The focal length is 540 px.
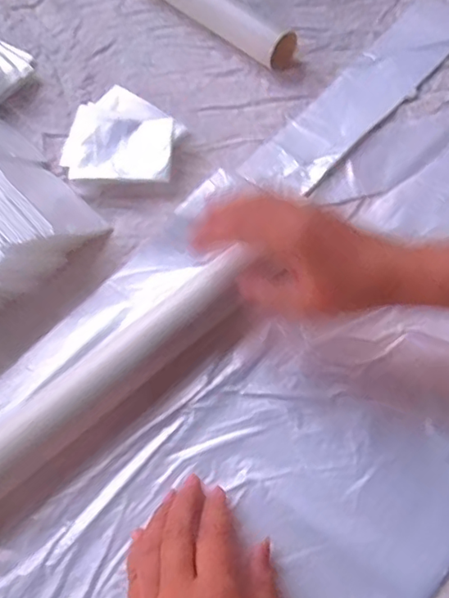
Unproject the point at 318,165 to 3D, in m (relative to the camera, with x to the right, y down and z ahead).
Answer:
(0.082, -0.116, 0.466)

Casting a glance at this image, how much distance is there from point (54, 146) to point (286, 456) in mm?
345

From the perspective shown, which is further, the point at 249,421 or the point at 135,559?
the point at 249,421

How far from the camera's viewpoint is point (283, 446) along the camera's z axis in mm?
369

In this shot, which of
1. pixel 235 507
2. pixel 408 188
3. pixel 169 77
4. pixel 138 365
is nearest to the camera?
pixel 235 507

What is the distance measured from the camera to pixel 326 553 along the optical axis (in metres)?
0.338

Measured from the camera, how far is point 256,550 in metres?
0.323

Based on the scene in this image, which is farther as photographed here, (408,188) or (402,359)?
(408,188)

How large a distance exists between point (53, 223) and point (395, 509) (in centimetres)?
31.4

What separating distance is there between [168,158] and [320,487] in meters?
0.291

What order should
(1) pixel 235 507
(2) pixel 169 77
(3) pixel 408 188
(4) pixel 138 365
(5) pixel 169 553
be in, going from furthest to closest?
(2) pixel 169 77 > (3) pixel 408 188 > (4) pixel 138 365 > (1) pixel 235 507 > (5) pixel 169 553

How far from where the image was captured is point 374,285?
0.310 m

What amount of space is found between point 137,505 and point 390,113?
394mm

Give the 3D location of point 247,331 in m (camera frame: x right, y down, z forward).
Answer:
(0.017, 0.024, 0.399)

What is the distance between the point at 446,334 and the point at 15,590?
331mm

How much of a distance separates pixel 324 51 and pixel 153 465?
1.386 feet

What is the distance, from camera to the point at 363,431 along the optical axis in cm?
36.8

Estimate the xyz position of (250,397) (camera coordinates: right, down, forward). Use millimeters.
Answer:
(19, 70, 384)

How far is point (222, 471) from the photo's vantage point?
364mm

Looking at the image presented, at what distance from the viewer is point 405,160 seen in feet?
1.520

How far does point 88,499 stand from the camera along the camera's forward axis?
35.9 cm

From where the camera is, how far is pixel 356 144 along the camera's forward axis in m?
0.476

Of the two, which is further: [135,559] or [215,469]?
[215,469]
